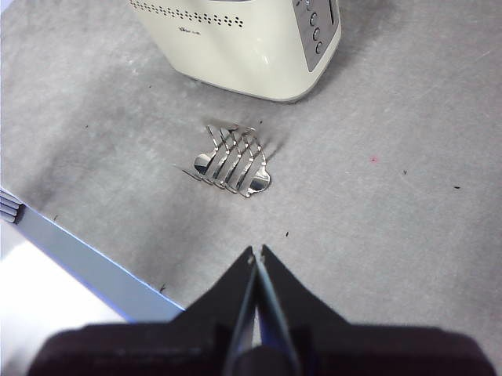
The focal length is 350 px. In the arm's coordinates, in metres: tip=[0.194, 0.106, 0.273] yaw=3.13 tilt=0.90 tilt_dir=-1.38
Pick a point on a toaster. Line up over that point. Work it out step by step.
Toaster: pixel (262, 48)
Where the gripper would land: (322, 343)
Offset right in the image ≈ -0.029 m
Offset up in the image ≈ 0.282 m
Image right, in the arm's axes = (cos(yaw), sin(yaw)) = (cos(3.13), sin(3.13)) = (-1.000, 0.012)
Image up, in the arm's axes = (-sin(yaw), cos(yaw)) = (-0.012, -1.000)
Move = offset right × image right + offset up × image up = -0.029 × (-1.000, 0.012) + 0.282 × (-0.012, -1.000) = (0.026, -0.282) m
Target = tip + move = (0.194, 0.106) + (0.026, -0.282) = (0.220, -0.176) m
Length of the move = √(0.026² + (-0.282)²) = 0.283 m
Already lined up (within 0.02 m)? 0.283 ≥ 0.02, so no
